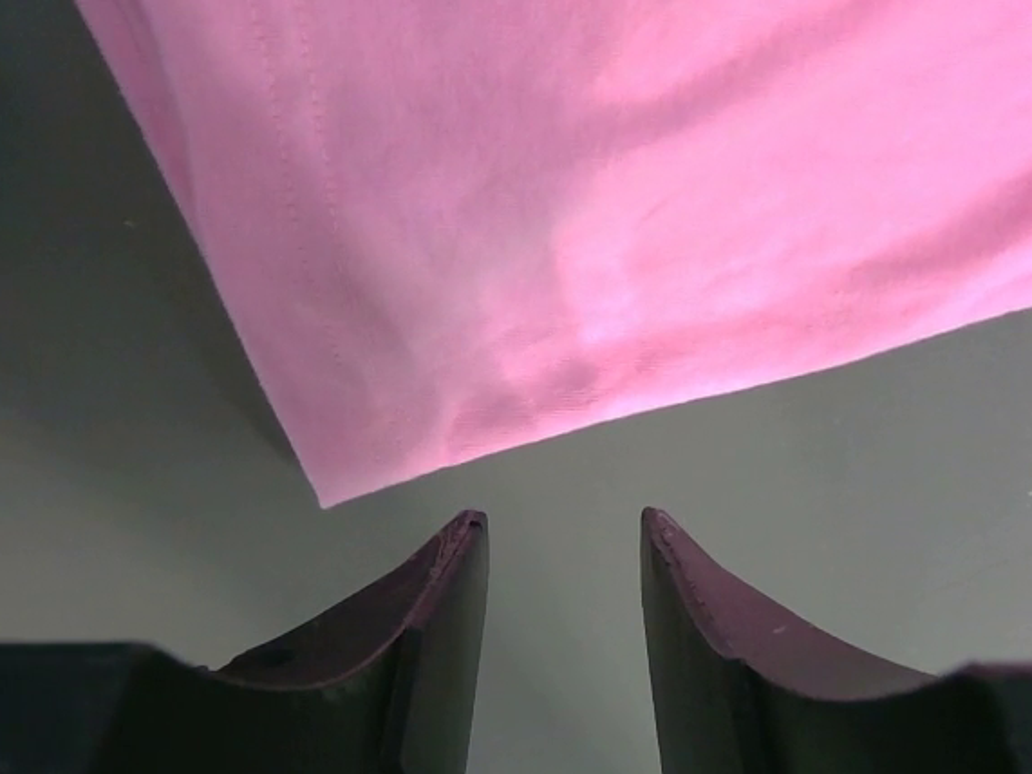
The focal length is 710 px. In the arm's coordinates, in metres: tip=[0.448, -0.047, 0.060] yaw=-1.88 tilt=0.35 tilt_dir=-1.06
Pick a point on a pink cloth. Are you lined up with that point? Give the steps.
Pink cloth: pixel (494, 225)
Where the gripper would land: (527, 427)
Gap right in the image: about -0.005 m
Gap up in the image: about 0.053 m
Image right, in the arm's axes = (cos(yaw), sin(yaw)) = (cos(-1.88), sin(-1.88)) = (-0.304, -0.953)
Image up, in the arm's axes = (-sin(yaw), cos(yaw)) = (0.953, -0.304)
Move = gap right * image right + gap up * image up = -0.005 * (-0.304, -0.953) + 0.053 * (0.953, -0.304) = (0.052, -0.011) m
Target = tip + move = (0.448, -0.047) + (0.052, -0.011) = (0.500, -0.058) m
Length of the move = sqrt(0.052^2 + (-0.011)^2) = 0.053 m
Lined up (within 0.02 m)? 0.053 >= 0.02, so no
